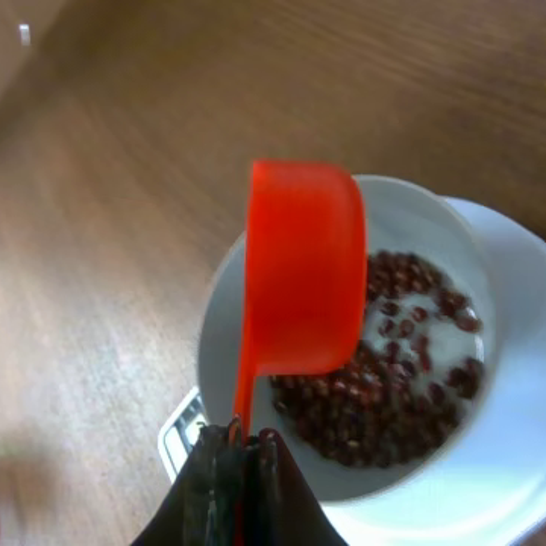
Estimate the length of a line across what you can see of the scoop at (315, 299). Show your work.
True size ≈ 2.6 cm
Edge pixels: (244, 295), (364, 303)
Size in the image = √((364 − 244)² + (303 − 295)²) = 120 px
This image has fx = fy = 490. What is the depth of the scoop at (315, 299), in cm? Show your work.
Distance = focal length × true size / size in the image = 490 × 2.6 / 120 = 10.6 cm
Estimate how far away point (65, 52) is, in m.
0.715
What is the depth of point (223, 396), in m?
0.204
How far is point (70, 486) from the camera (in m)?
0.361
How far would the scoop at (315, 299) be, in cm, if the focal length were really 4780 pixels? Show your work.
Distance = focal length × true size / size in the image = 4780 × 2.6 / 120 = 103.6 cm
